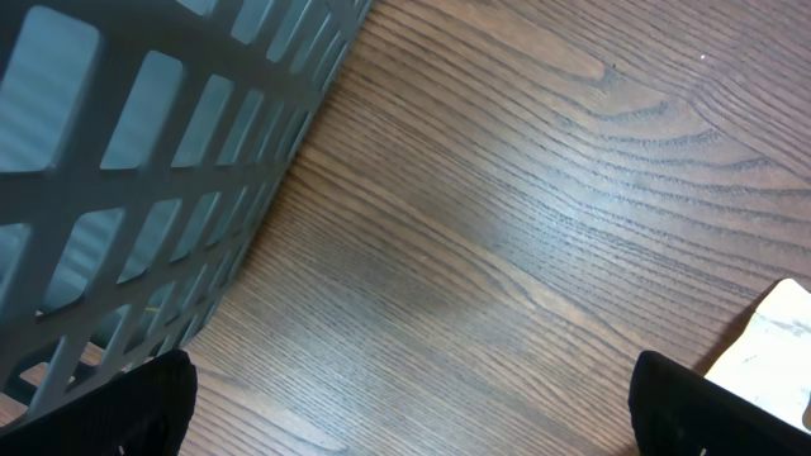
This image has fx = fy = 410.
The grey basket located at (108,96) sits on which side of the fingers, left or right? Tell me briefly.
=> Should be left.
What's the distance from my viewpoint to the grey basket? (in m) A rough figure will do. Tell me briefly.
=> Somewhere near 0.07 metres.
